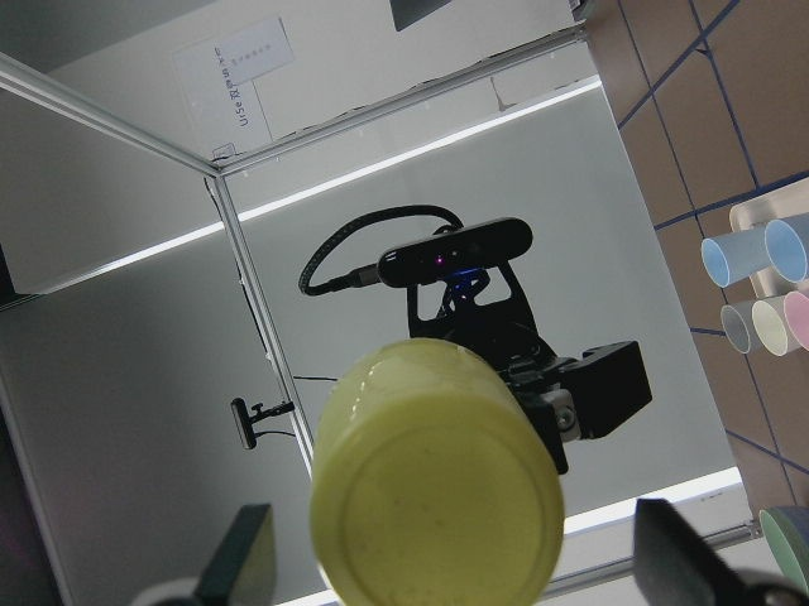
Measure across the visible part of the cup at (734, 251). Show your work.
Physical span ≈ 6.7 cm
Opposite edges: (730, 232), (740, 278)
Apparent span = √((740 − 730)² + (278 − 232)²) = 47 px
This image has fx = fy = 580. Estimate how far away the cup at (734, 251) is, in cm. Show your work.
Depth = focal length × physical span ÷ apparent span = 580 × 6.7 ÷ 47 = 82.7 cm
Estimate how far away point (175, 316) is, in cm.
249.4
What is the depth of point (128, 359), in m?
2.52
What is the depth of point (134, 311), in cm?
251.6
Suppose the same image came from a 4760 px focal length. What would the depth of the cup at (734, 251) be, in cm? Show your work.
Depth = focal length × physical span ÷ apparent span = 4760 × 6.7 ÷ 47 = 678.6 cm
